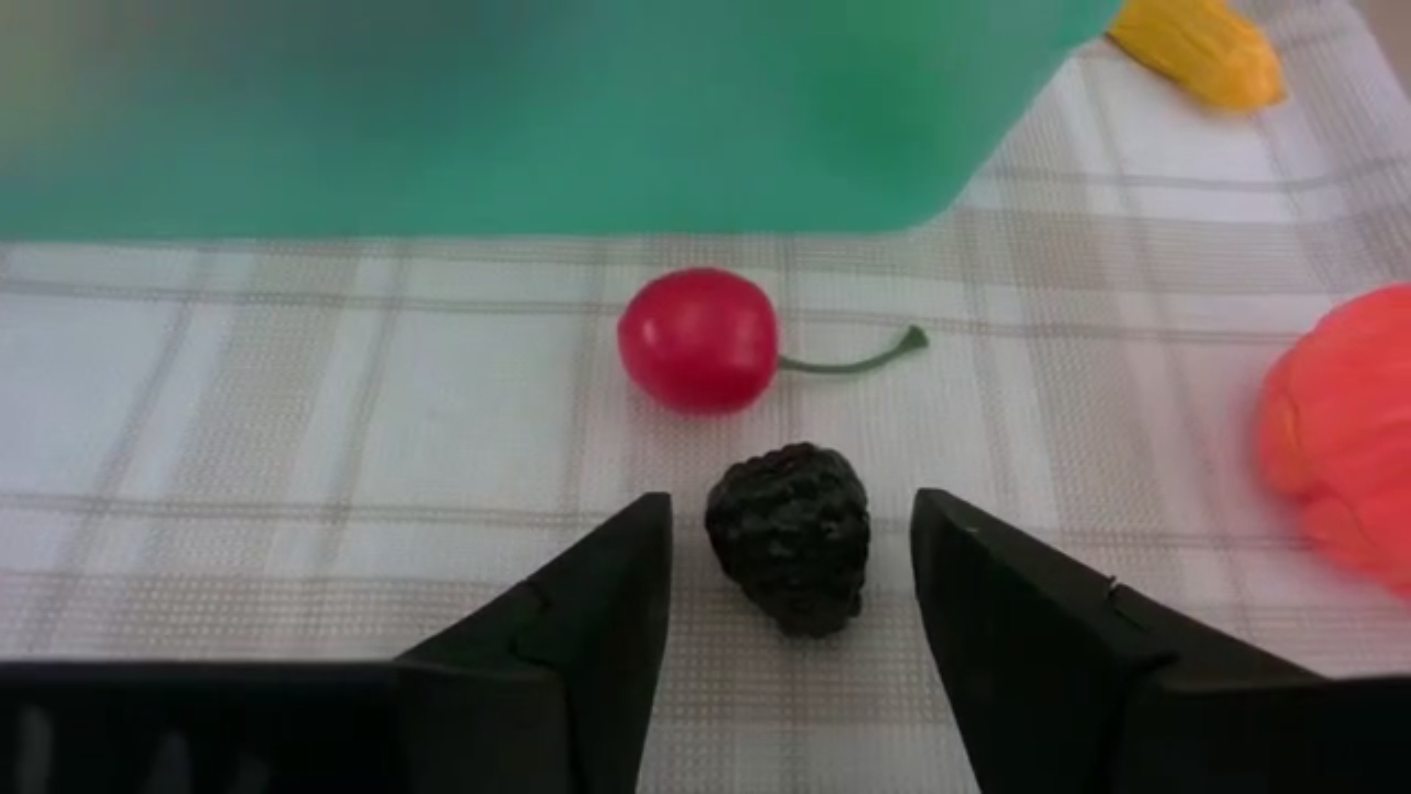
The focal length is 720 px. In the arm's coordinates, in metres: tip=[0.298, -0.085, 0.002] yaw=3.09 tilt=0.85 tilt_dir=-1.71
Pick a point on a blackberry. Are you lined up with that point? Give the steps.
Blackberry: pixel (788, 537)
Where the gripper would land if it went straight down: (778, 529)
Error right in the image ≈ -0.001 m
Error up in the image ≈ -0.005 m
Image right, in the arm's axes = (cos(yaw), sin(yaw)) = (cos(3.09), sin(3.09)) = (-0.999, 0.052)
Image up, in the arm's axes = (-sin(yaw), cos(yaw)) = (-0.052, -0.999)
Move = error right × image right + error up × image up = -0.001 × (-0.999, 0.052) + (-0.005) × (-0.052, -0.999) = (0.001, 0.005) m
Target = tip + move = (0.298, -0.085) + (0.001, 0.005) = (0.299, -0.080) m
Length of the move = √(0.001² + 0.005²) = 0.005 m
Lined up (within 0.02 m)? 0.005 < 0.02, so yes
